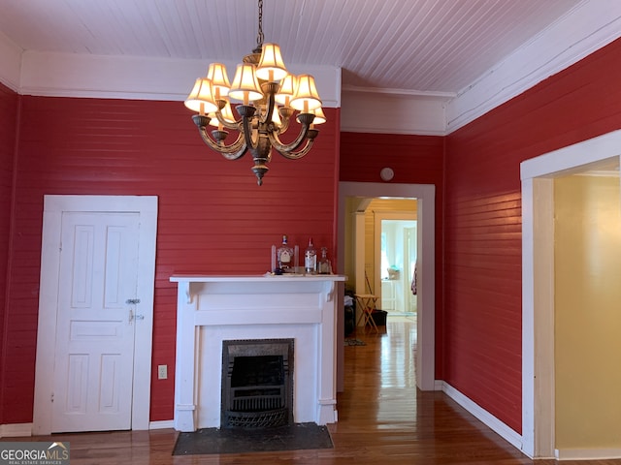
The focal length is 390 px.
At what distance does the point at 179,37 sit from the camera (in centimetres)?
303

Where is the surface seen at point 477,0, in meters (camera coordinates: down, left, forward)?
(-1.47, -1.06, 2.49)

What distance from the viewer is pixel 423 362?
4.28m

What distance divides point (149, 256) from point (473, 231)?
2.97 m

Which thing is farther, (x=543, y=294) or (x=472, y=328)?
(x=472, y=328)

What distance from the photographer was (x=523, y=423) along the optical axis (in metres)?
2.97

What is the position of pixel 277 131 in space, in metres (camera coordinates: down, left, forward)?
(-0.49, 0.16, 1.90)

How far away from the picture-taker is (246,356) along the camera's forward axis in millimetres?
3350

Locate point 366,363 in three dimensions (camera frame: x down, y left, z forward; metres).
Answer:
(1.76, -0.75, 5.28)

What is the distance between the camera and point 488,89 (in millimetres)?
3539

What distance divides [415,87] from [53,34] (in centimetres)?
317

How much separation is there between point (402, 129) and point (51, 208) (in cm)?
344

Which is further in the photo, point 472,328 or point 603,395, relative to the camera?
point 472,328

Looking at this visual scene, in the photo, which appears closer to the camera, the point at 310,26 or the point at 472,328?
the point at 310,26

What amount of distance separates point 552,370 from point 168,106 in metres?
3.72

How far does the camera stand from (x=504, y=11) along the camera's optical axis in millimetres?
2609

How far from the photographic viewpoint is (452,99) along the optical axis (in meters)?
4.15

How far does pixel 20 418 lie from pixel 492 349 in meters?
3.94

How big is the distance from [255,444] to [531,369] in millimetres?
2130

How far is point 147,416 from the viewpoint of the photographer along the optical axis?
129 inches

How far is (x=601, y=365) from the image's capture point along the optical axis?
2971mm
